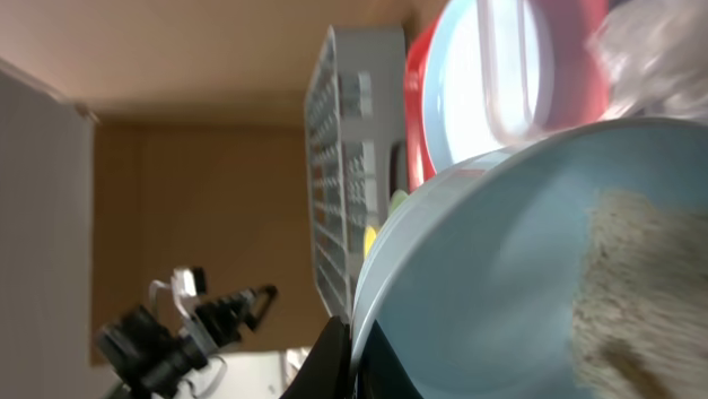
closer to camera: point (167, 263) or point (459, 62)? point (459, 62)
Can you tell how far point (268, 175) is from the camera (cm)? 115.2cm
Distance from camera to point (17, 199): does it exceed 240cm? nope
